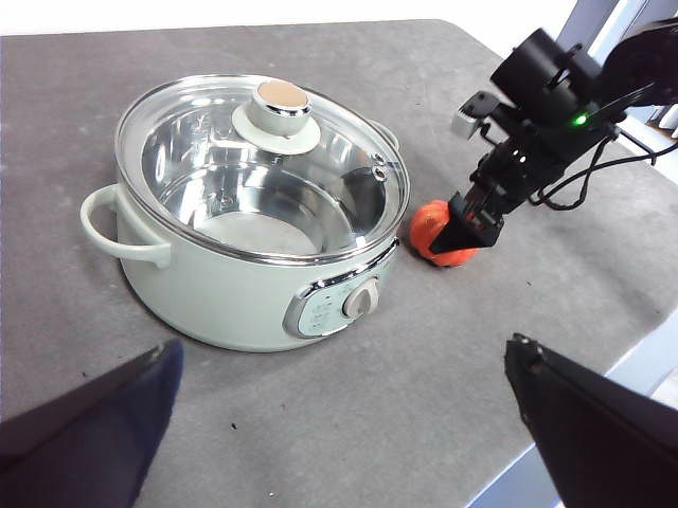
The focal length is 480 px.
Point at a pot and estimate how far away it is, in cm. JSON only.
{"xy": [257, 200], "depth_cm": 53.7}
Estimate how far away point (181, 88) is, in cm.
43.6
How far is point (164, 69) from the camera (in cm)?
70.8
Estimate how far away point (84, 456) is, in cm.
8.9
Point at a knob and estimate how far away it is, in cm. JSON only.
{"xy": [361, 302], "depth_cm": 40.1}
